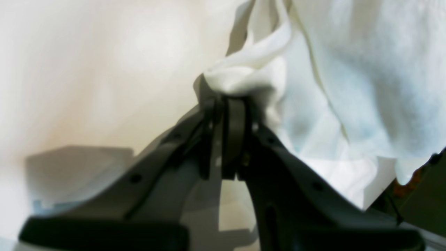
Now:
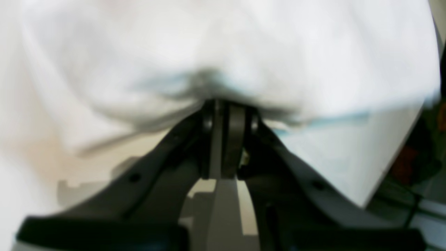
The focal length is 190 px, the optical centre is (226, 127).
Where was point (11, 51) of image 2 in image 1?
out of view
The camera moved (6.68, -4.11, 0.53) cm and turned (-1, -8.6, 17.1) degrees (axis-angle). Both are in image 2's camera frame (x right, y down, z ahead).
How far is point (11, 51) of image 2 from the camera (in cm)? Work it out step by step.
In image 1: out of view, so can't triangulate
Depth ≈ 7.8 cm
